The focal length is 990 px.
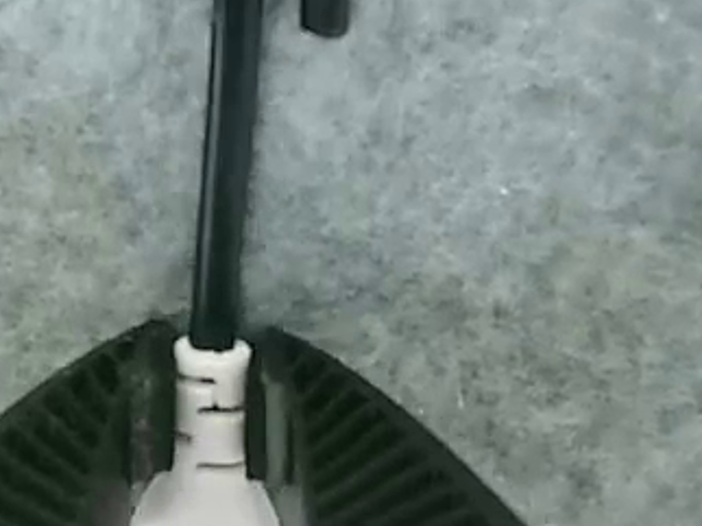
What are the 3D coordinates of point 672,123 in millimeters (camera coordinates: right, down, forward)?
(39, -17, 125)

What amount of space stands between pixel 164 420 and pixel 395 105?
4.5cm

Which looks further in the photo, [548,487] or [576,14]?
[548,487]

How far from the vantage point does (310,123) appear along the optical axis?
0.381 feet

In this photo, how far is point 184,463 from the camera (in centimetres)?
12.3

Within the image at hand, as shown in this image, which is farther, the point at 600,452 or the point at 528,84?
the point at 600,452

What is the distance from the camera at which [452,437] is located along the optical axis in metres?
0.144

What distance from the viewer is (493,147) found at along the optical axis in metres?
0.122

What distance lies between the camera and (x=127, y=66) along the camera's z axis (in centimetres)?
10.8

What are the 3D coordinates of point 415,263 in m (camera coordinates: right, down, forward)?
(0.008, 0.000, 0.128)

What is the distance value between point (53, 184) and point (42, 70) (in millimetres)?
14

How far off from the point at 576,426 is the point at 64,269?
7.5 cm

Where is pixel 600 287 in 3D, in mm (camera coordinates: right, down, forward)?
(32, 3, 135)

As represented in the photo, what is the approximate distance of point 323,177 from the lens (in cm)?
12.0

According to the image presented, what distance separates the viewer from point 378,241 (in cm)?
12.6

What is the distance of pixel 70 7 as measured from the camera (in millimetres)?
104

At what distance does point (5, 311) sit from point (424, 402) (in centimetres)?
5.7

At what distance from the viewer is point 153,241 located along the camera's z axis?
0.120 metres

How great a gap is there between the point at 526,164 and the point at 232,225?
37 millimetres

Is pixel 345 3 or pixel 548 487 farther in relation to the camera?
pixel 548 487

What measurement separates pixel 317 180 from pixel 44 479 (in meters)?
0.047
